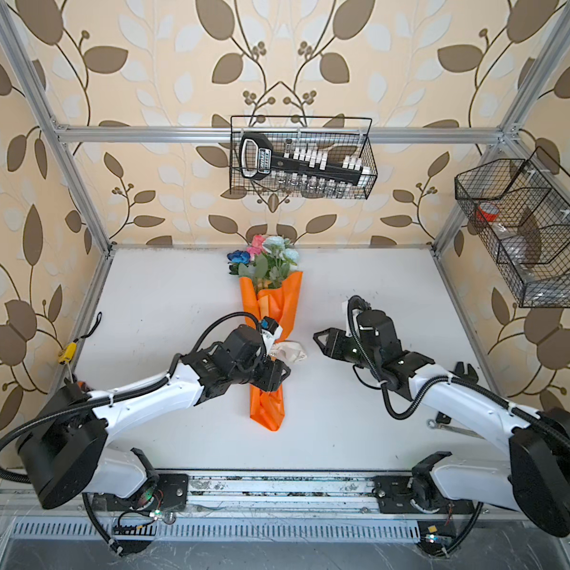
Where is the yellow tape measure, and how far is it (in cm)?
(67, 355), 97.5 cm
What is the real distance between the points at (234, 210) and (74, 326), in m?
0.62
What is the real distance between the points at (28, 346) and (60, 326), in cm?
13.3
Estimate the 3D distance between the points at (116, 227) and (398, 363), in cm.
98.6
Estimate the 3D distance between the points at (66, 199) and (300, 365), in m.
0.85
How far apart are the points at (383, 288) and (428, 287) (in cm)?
15.9
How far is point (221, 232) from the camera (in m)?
1.23
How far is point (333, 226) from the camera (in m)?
1.21
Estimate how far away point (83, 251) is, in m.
1.16
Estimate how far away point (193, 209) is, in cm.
114.8
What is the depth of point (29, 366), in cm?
85.7
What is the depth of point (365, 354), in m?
0.65
